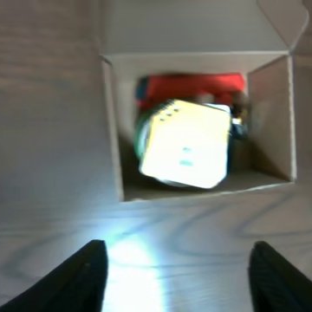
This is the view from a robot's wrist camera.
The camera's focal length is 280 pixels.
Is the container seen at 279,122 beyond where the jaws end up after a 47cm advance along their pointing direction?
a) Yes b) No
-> b
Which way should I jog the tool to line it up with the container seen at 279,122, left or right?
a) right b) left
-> a
